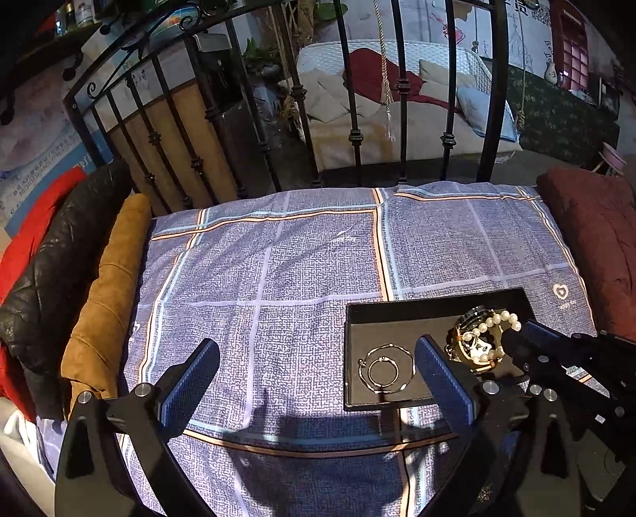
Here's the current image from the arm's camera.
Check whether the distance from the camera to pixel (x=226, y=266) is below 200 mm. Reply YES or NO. NO
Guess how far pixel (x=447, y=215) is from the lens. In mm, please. 318 mm
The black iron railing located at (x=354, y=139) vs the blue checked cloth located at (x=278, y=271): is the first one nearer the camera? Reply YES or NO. NO
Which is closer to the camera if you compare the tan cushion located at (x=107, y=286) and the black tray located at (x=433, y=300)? the black tray
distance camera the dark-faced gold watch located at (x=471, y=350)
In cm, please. 18.9 cm
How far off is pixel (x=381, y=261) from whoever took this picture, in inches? 11.6 in
